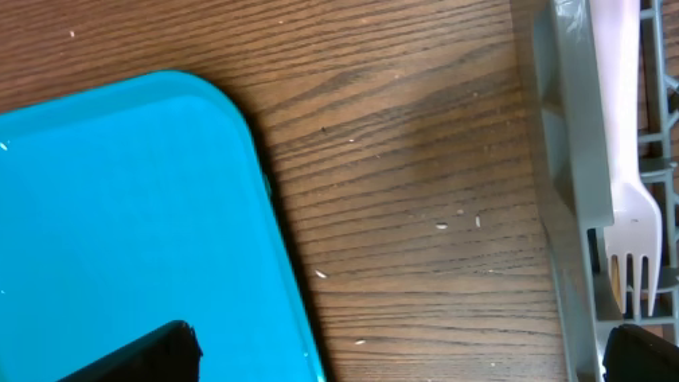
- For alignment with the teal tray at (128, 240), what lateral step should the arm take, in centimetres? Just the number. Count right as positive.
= -18
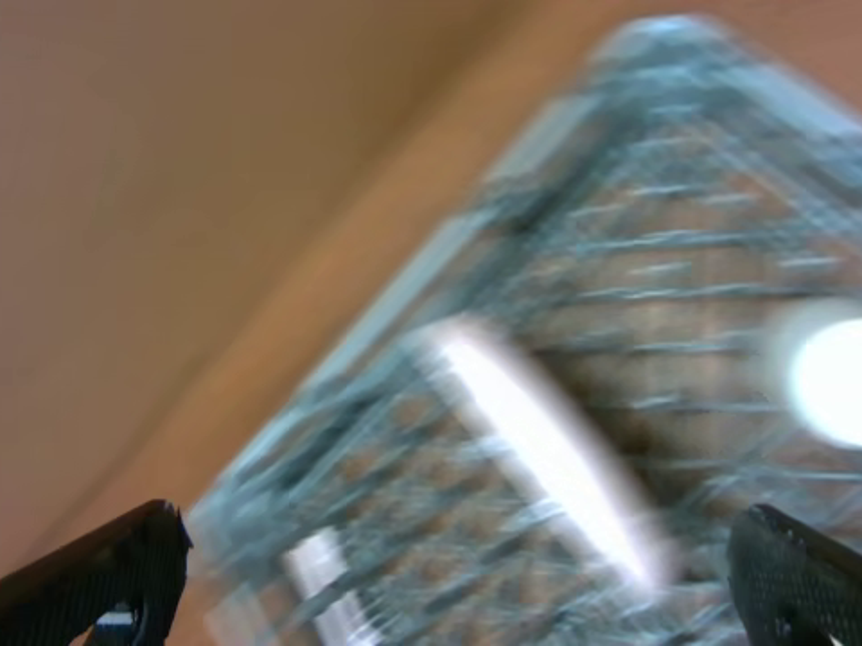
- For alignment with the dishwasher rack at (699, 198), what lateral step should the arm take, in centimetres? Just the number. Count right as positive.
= 17
